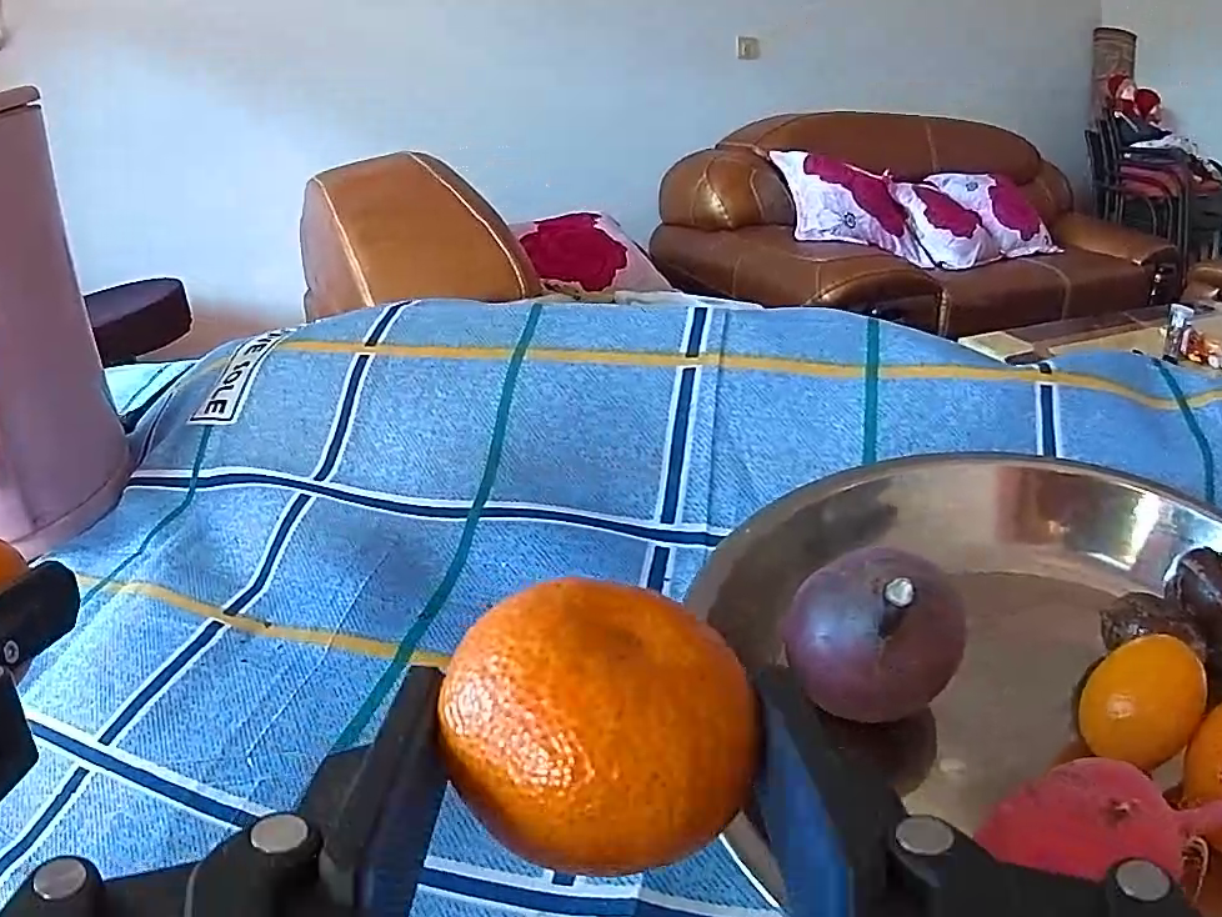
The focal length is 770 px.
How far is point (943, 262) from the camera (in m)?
2.193
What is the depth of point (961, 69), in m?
2.829
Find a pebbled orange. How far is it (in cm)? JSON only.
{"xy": [596, 718], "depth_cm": 9.7}
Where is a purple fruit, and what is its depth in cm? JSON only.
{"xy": [874, 629], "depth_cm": 18.6}
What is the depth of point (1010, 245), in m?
2.378
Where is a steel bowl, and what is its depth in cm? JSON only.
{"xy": [1033, 537], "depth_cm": 26.0}
